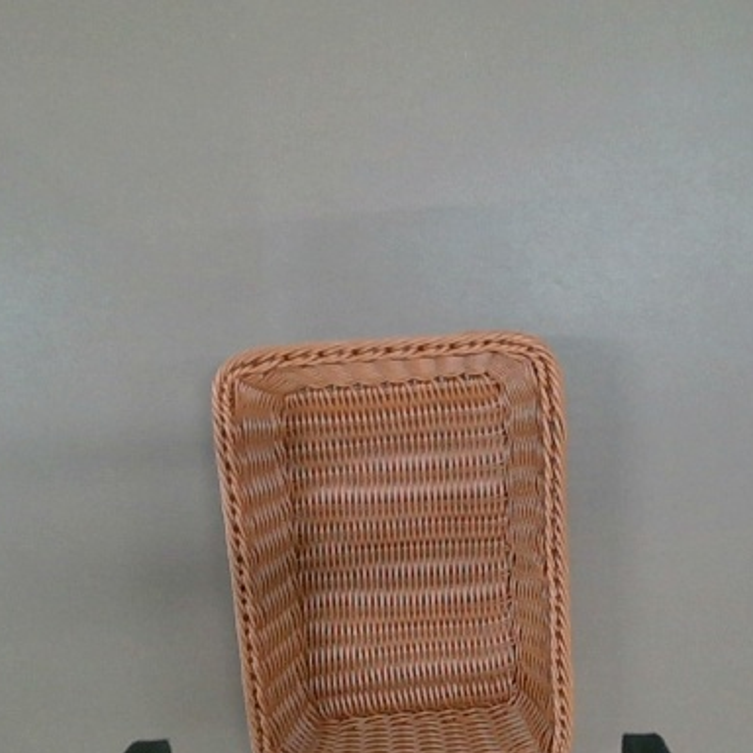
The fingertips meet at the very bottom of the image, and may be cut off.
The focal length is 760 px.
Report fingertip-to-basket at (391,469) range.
433 mm.

